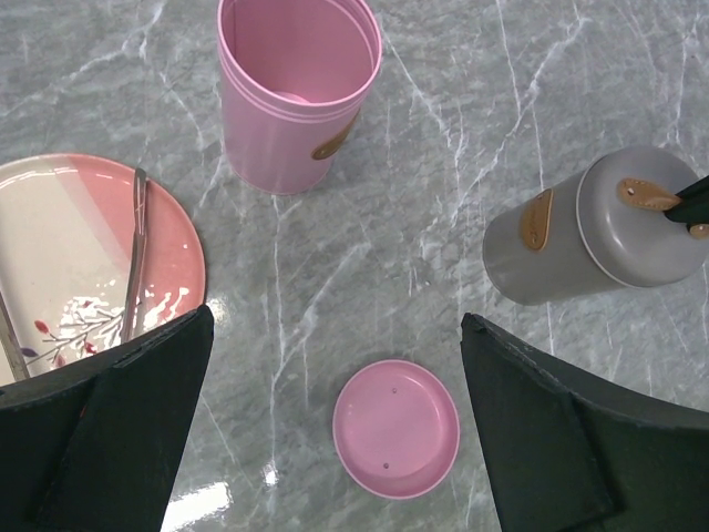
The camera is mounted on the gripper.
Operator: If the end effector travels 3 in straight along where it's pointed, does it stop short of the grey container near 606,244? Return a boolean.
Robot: true
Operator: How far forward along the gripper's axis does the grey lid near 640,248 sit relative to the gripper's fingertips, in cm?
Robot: ~12.4 cm
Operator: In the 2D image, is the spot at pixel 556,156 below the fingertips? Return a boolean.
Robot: false
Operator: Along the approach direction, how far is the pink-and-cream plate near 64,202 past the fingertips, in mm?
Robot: ~183 mm
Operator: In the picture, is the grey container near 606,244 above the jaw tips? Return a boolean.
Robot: true
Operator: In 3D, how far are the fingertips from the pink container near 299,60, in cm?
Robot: ~28.7 cm
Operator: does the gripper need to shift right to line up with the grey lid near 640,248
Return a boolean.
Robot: true
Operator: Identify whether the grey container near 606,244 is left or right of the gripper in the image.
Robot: right
